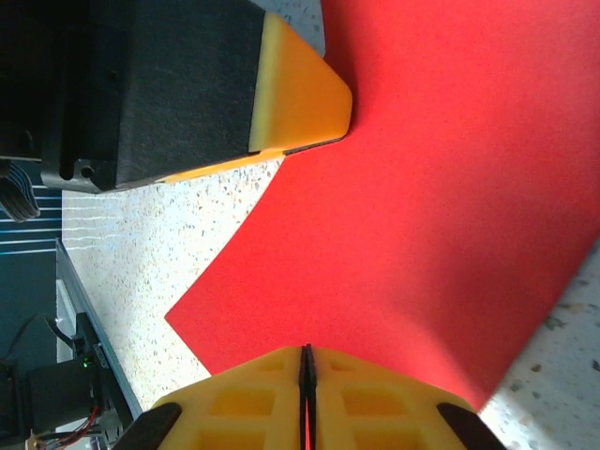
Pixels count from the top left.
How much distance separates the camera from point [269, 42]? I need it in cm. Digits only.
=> 9.1
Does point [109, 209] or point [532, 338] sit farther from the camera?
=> point [109, 209]
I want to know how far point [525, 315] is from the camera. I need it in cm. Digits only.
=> 8.5
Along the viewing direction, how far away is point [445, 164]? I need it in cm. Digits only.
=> 9.8
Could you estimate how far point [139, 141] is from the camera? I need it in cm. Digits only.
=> 9.0
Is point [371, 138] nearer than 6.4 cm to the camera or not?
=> no
